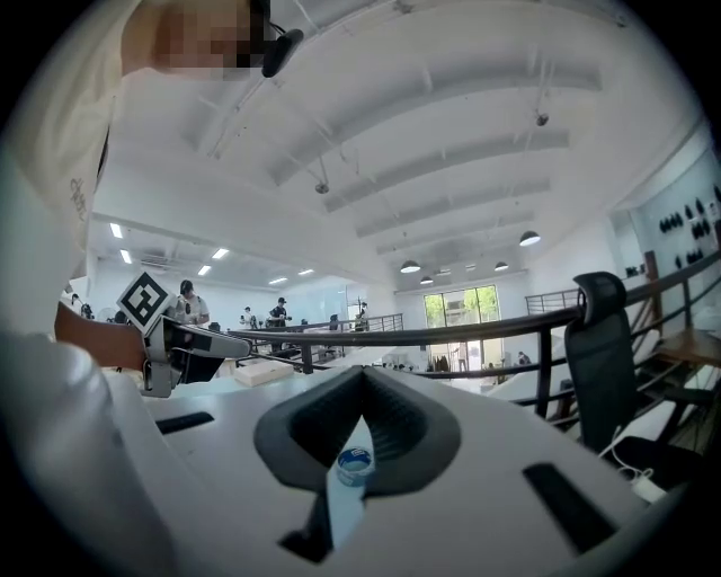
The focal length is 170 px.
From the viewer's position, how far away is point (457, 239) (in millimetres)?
5227

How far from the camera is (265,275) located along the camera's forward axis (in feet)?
17.77

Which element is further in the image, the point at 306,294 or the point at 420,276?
the point at 420,276

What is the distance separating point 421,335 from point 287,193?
3.44m

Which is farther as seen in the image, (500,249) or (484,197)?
(500,249)

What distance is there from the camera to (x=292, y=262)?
10.367 ft

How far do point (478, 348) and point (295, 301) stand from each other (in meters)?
7.31

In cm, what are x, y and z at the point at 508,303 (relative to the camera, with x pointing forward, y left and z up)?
(515.1, -550.6, -65.2)

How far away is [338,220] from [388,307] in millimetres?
3545

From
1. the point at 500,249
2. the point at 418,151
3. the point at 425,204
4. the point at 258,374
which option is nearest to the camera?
the point at 258,374

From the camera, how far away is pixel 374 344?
0.90m

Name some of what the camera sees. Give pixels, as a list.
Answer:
- tape (355, 464)

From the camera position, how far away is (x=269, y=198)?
2695 millimetres

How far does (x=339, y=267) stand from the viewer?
167.25 inches

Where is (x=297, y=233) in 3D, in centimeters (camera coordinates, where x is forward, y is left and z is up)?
(323.7, 128.0, 106.3)

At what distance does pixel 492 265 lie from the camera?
535.5 cm

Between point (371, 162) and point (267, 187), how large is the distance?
1.94 metres

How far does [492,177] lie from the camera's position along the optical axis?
2.85 metres
